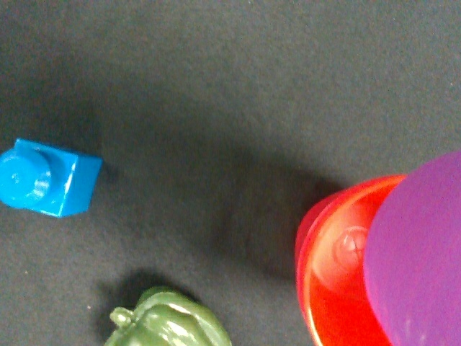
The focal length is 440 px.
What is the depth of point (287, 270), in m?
0.243
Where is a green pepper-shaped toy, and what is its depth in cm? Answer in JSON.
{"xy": [169, 325], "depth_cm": 20.6}
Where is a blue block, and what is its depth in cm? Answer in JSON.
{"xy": [47, 179], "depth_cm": 19.6}
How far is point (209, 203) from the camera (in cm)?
24.5
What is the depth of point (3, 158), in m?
0.191
